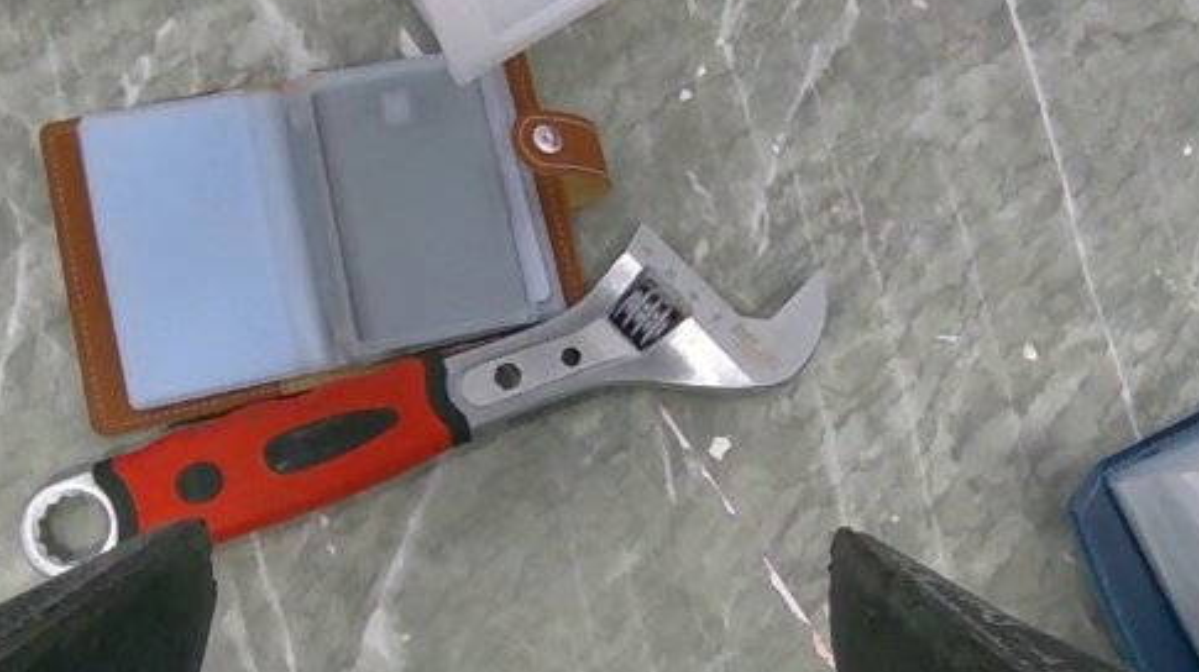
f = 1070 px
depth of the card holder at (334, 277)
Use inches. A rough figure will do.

About 13 in.

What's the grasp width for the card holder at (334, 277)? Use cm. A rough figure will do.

10 cm

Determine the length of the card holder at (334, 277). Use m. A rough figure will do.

Best guess, 0.17 m.

